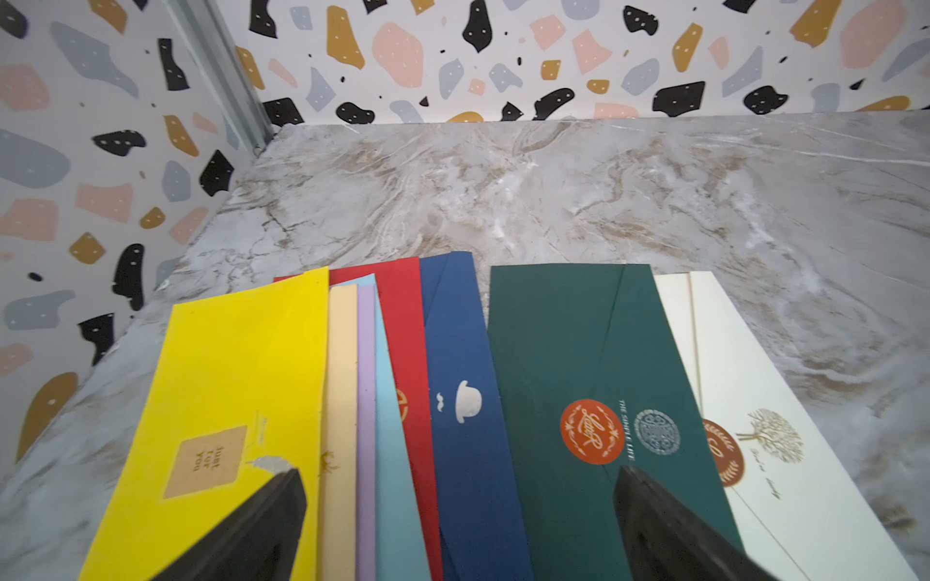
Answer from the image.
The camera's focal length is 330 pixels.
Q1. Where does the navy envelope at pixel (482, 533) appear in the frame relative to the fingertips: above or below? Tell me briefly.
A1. In the frame, the navy envelope at pixel (482, 533) is below the fingertips.

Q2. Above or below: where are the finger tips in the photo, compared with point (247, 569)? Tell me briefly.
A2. In the photo, the finger tips are above point (247, 569).

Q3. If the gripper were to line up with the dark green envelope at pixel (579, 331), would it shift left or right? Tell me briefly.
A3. Right, no doubt.

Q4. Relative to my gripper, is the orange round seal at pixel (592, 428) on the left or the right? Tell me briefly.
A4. My answer: right.

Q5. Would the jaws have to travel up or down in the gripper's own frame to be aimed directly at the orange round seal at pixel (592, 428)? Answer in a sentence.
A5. Move down.

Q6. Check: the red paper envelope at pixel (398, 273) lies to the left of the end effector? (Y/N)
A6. Y

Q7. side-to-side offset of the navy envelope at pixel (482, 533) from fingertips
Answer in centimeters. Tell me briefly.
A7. Close to 1.0cm to the right.

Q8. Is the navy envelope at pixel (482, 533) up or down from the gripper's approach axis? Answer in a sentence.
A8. Shift down.

